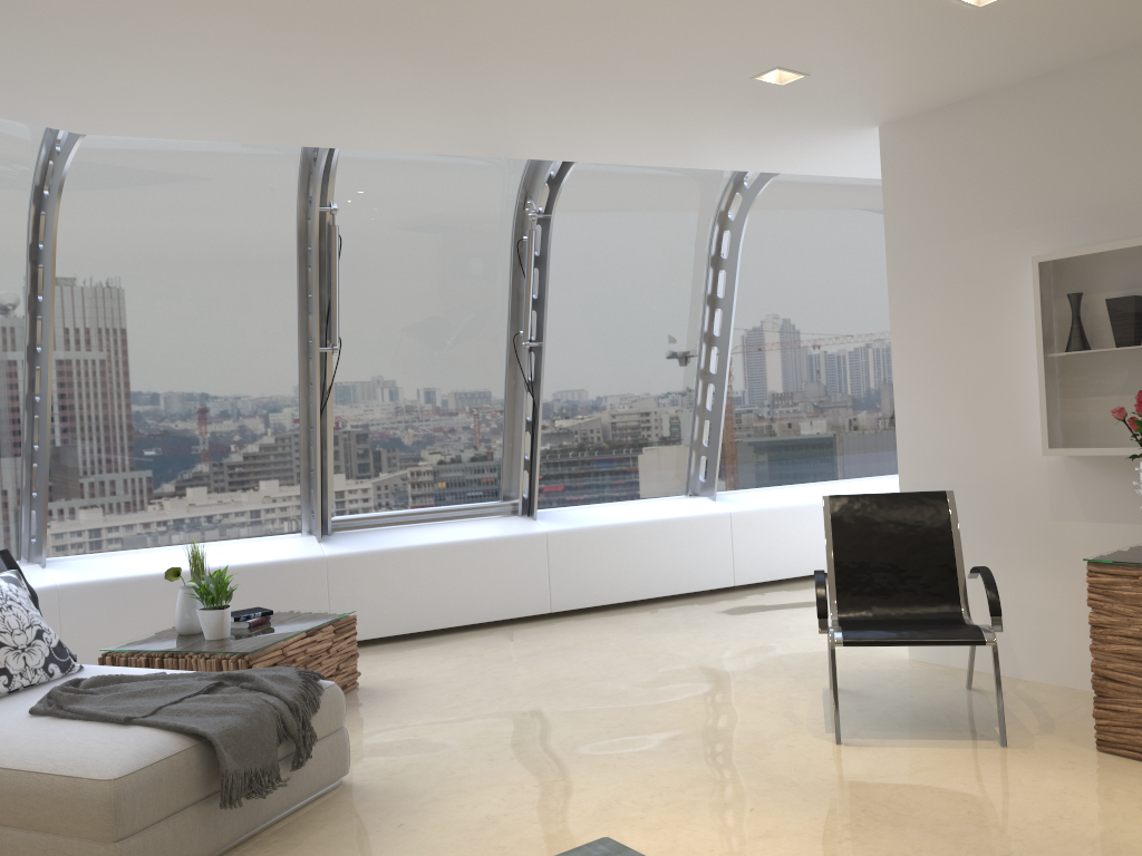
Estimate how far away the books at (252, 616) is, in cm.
528.8
